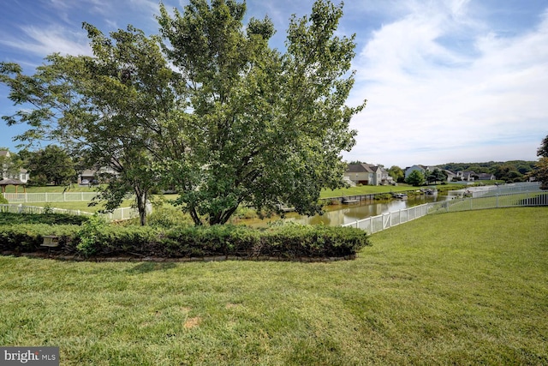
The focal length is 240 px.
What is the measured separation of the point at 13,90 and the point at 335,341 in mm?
14365

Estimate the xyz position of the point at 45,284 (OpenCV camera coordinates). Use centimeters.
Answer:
(-446, 198, 474)

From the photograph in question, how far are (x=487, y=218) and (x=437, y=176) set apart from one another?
235 ft

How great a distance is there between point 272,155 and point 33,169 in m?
11.6

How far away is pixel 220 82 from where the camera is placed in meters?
8.05

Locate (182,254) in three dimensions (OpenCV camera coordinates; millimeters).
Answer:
(-2361, 1840, 6273)

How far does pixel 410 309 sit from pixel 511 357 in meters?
1.12

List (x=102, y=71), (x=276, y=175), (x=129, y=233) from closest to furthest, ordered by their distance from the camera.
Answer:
(x=129, y=233) < (x=276, y=175) < (x=102, y=71)

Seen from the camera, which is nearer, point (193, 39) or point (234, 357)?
point (234, 357)

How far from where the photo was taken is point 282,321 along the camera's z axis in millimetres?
3344

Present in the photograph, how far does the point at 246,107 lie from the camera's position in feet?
24.6

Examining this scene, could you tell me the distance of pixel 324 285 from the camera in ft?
15.0

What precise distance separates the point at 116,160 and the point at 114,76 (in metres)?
3.48

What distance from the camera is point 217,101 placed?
8.10 m

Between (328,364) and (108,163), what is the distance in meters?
11.6

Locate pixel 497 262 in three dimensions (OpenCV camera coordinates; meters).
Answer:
(5.48, 1.95, 5.93)

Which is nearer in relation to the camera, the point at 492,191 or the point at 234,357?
the point at 234,357

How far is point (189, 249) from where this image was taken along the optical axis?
620 centimetres

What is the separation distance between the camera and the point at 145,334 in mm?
3027

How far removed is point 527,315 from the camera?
3.62 metres

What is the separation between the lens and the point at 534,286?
179 inches

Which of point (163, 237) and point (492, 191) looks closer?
point (163, 237)

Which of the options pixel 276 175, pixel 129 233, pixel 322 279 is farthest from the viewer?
pixel 276 175
